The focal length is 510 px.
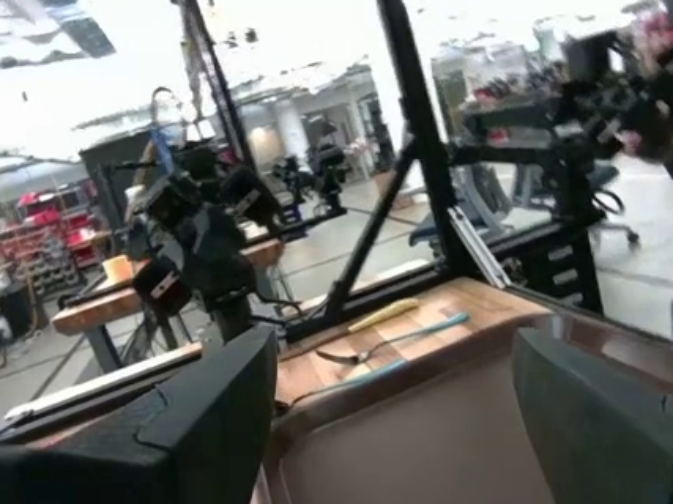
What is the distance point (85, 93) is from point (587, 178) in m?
5.00

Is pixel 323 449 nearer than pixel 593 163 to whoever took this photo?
Yes

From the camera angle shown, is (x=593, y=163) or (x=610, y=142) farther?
(x=593, y=163)

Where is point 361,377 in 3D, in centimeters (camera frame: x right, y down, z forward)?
(2.9, 14.2, 57.2)

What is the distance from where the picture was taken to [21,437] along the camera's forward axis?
717mm

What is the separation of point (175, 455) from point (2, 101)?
5751mm

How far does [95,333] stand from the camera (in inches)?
73.44

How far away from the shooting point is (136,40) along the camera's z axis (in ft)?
15.68

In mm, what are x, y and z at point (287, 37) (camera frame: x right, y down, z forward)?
(-443, -1968, 4738)

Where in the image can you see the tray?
(432, 449)

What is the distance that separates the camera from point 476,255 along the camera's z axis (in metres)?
0.78

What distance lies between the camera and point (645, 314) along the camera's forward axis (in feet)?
8.23

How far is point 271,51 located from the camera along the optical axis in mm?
4747

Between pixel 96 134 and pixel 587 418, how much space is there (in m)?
5.48

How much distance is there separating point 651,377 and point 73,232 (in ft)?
17.86

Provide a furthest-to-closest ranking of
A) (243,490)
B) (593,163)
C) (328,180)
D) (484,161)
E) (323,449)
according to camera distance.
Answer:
(328,180)
(484,161)
(593,163)
(323,449)
(243,490)

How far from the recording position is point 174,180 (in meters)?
0.59

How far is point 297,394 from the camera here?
606mm
